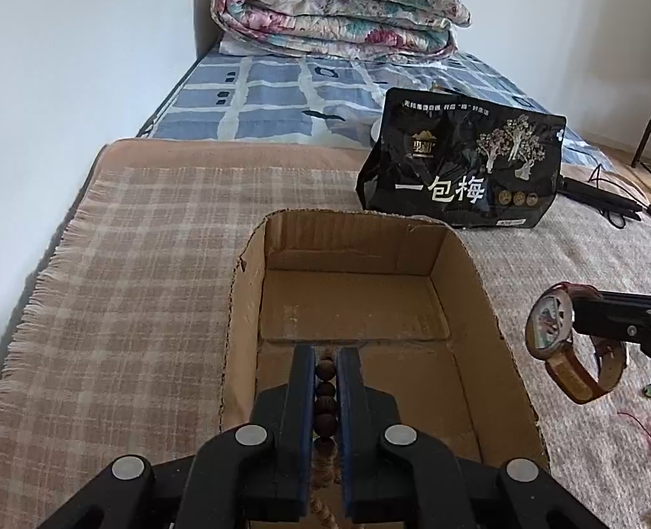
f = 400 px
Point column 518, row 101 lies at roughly 0.986 m from the camera.
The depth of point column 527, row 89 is 1.585 m.
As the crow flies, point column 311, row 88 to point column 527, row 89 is 1.354 m.
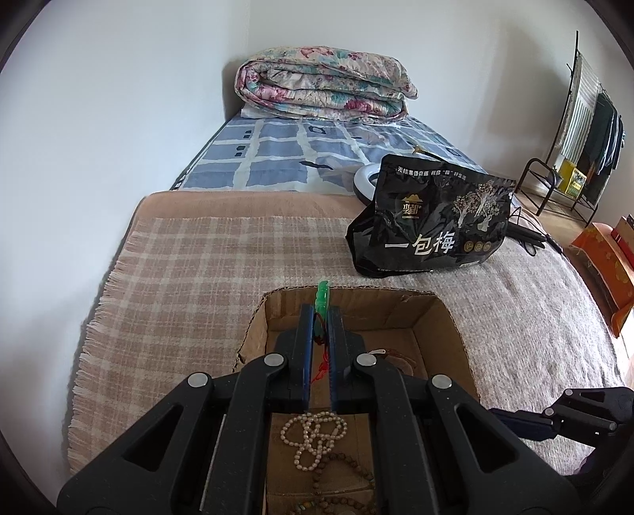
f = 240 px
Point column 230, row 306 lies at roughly 0.245 m from the camera.
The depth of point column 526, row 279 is 0.322 m.
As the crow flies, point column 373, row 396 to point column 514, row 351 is 0.299 m.
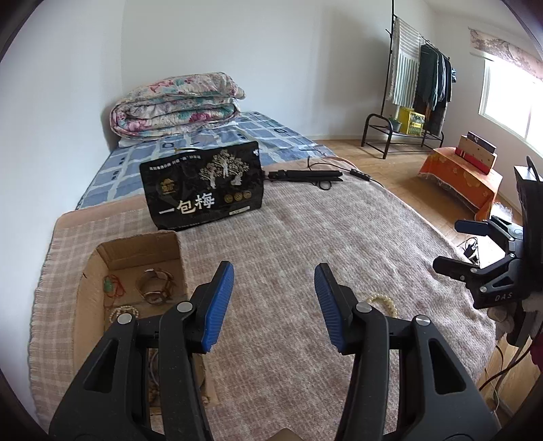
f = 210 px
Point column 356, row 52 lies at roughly 1.489 m from the camera.
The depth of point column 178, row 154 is 0.336 m.
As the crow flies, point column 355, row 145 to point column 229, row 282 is 2.168 m.
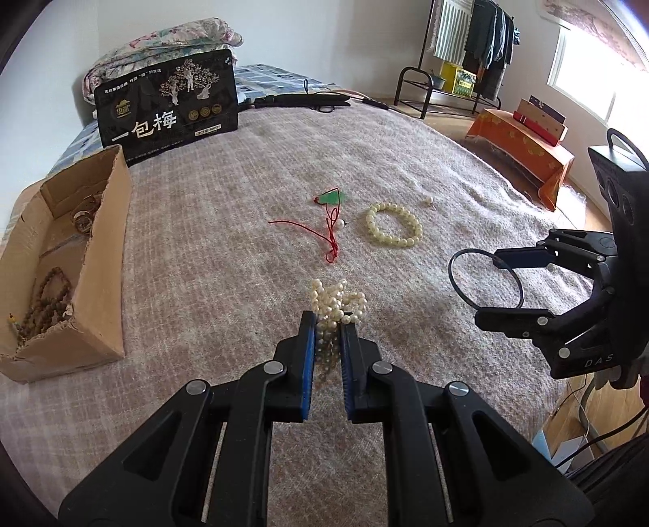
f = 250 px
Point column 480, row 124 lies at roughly 1.267 m from the camera.
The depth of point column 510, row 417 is 0.119 m.
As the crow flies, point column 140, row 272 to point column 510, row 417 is 0.323 m.
